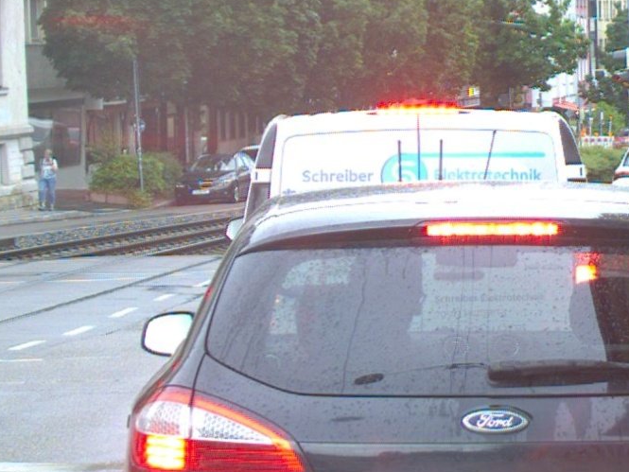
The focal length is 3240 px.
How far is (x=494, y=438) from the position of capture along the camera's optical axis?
6.97 meters

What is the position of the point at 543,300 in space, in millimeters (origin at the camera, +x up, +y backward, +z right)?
(-139, -7045, 498)

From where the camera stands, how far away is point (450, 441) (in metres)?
6.88

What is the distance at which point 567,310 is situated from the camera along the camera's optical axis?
701 centimetres

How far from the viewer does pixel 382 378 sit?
6.95 metres

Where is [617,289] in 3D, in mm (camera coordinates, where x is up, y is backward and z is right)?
(-117, -7015, 656)

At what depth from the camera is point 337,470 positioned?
7006 millimetres

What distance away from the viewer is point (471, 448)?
274 inches

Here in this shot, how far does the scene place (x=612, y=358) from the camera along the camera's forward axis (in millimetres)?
6955

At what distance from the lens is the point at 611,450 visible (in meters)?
6.95

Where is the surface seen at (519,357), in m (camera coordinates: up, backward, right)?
(-0.26, -6.99, 0.44)

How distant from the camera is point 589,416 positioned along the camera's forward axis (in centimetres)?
695
